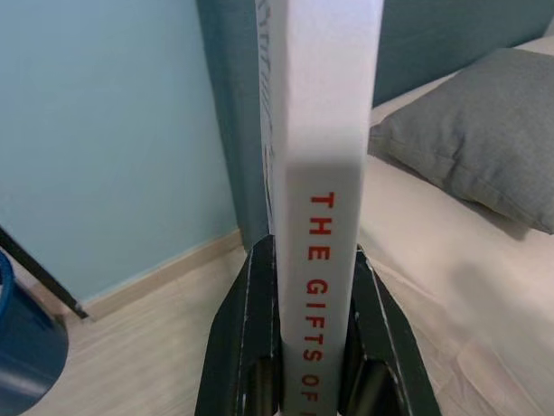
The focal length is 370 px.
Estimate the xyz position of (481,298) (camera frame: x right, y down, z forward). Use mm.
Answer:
(223, 99, 407)

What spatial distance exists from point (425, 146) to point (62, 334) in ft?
2.759

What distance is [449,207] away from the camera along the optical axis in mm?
494

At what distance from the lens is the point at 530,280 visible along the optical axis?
0.404 m

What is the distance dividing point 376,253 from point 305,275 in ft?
1.500

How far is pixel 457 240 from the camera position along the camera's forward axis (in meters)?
0.458

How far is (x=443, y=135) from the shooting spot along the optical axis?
506mm

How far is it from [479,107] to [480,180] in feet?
0.399

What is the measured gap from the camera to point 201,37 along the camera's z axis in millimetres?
566

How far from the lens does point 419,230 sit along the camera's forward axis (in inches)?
18.88

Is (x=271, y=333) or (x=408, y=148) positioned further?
(x=408, y=148)

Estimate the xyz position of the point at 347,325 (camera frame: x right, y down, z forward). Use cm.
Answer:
(1.3, 2.1, 6.7)

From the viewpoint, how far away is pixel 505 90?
551 mm

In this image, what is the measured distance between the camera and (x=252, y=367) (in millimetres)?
62

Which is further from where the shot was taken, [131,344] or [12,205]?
[131,344]

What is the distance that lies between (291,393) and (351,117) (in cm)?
5.4

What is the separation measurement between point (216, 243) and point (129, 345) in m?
0.299

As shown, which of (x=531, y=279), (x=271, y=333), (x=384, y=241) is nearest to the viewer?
(x=271, y=333)

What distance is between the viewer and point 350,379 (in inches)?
2.69

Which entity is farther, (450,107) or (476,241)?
(450,107)

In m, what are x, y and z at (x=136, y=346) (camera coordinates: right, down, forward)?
(-0.310, 0.306, 0.816)

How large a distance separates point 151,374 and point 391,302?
32.82 inches

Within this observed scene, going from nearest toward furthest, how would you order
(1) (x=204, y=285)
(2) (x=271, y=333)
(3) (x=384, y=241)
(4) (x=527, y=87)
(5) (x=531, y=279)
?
1. (2) (x=271, y=333)
2. (5) (x=531, y=279)
3. (3) (x=384, y=241)
4. (4) (x=527, y=87)
5. (1) (x=204, y=285)
